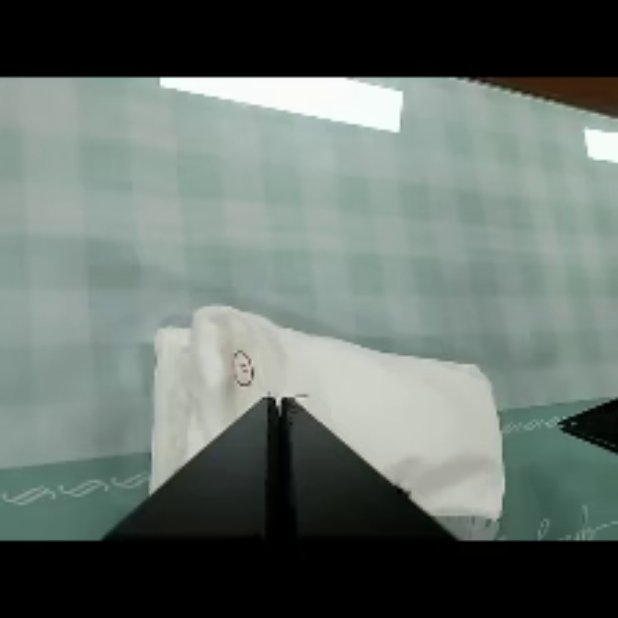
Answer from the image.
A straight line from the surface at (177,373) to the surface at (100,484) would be 4 in long.
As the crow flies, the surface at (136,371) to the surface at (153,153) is 7 in.
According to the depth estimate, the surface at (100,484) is 17 in from the camera.
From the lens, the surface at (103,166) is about 19 in away.
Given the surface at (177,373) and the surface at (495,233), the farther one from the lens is the surface at (495,233).
